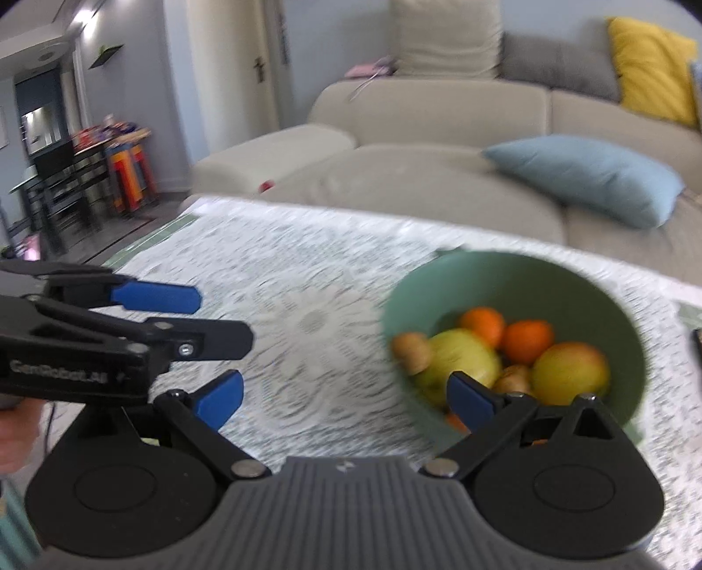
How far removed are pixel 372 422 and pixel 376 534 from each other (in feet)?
0.69

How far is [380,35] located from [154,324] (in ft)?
5.09

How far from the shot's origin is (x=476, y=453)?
0.199 ft

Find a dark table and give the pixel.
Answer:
(88, 176)

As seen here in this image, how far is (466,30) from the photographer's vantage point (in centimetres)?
87.6

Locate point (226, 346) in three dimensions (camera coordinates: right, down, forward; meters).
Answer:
(-0.054, 0.023, 0.140)

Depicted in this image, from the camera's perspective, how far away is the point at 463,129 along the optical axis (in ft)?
3.33

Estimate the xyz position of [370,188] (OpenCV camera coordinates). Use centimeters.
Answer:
(5.1, -22.7, 67.7)

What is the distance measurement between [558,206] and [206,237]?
0.72 m

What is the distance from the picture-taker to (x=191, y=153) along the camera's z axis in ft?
6.82

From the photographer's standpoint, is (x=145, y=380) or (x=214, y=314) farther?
(x=214, y=314)

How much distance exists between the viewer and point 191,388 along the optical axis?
0.28 metres

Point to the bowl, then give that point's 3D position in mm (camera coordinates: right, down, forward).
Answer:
(505, 263), at (140, -28, 266)

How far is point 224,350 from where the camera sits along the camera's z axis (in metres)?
0.14

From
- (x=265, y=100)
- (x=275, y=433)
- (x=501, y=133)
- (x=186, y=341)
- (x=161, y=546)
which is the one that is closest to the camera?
(x=161, y=546)

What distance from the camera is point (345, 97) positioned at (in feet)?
3.91

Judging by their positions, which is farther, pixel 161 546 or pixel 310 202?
pixel 310 202

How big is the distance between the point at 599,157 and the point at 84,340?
2.529 feet

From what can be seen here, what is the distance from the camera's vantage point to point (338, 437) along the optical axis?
0.23 meters
